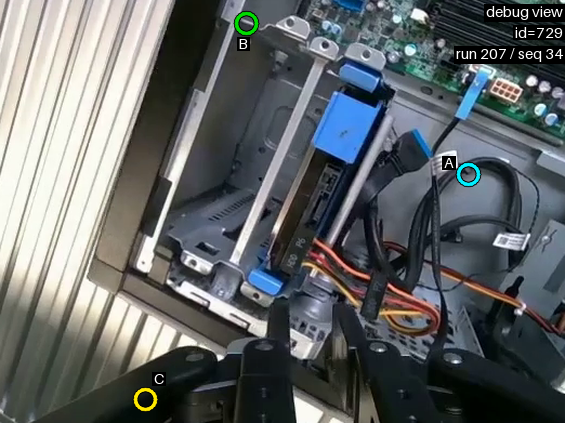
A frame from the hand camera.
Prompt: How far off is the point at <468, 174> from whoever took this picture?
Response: 33.4 cm.

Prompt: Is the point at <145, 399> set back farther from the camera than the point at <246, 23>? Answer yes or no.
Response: No.

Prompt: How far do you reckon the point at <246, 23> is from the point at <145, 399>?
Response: 16.1 cm.

